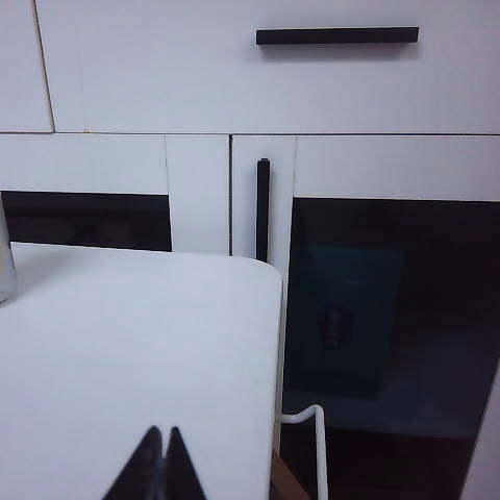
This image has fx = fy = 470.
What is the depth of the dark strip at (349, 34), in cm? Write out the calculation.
Actual size ≈ 14.7 cm
Edge pixels: (256, 36), (418, 34)
Size in pixels = sqrt((418 - 256)^2 + (36 - 34)^2) = 162 px
Depth = focal length * actual size / size in pixels = 470 * 14.7 / 162 = 42.6 cm
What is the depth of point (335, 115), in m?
0.484
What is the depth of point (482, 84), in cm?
45.4
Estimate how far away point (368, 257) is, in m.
0.546
